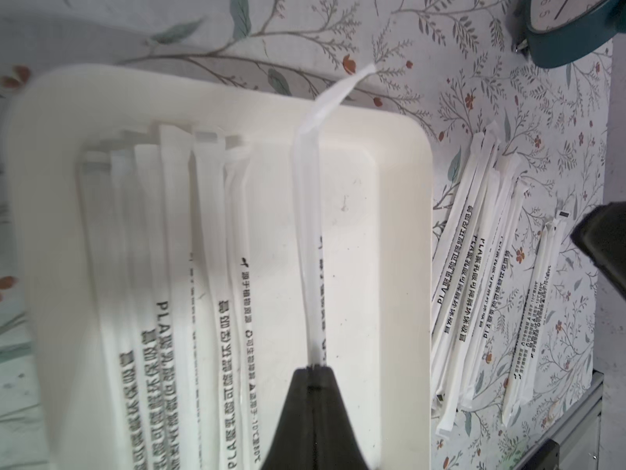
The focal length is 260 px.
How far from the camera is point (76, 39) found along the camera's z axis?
4.43 inches

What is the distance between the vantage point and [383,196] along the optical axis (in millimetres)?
180

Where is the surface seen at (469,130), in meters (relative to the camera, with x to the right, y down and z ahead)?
(0.147, -0.092, 0.240)

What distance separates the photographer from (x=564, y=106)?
326 millimetres

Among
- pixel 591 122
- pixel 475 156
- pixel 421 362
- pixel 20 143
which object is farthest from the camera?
pixel 591 122

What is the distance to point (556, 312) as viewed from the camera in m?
0.362

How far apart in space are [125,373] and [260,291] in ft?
0.221

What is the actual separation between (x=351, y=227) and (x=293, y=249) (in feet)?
0.142

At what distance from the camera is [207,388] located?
0.447 feet

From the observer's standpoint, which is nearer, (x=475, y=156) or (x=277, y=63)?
(x=277, y=63)

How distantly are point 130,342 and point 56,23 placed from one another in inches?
5.07

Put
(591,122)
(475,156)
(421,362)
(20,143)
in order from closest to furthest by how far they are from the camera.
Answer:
1. (20,143)
2. (421,362)
3. (475,156)
4. (591,122)

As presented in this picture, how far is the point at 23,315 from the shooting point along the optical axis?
112 millimetres

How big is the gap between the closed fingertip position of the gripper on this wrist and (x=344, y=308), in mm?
83

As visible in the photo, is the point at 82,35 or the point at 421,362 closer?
the point at 82,35

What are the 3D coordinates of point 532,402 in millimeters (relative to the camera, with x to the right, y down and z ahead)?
(299, 213, 347)

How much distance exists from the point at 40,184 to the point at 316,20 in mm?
162

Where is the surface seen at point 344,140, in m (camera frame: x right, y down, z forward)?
(0.020, -0.056, 0.163)

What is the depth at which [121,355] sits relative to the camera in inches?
4.79

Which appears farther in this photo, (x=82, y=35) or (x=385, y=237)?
(x=385, y=237)

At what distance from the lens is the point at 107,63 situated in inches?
4.63

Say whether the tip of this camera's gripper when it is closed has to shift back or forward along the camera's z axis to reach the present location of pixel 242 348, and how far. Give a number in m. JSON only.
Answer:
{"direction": "forward", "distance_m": 0.046}

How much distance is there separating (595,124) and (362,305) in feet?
1.562

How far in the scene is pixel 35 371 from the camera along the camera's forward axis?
0.115 metres

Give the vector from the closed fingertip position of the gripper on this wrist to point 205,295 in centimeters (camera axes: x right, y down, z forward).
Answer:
(-5.7, -2.1, 3.8)

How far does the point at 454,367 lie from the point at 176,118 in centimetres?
27.4

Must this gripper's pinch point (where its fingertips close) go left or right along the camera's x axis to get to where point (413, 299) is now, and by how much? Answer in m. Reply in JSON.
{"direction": "right", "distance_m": 0.064}
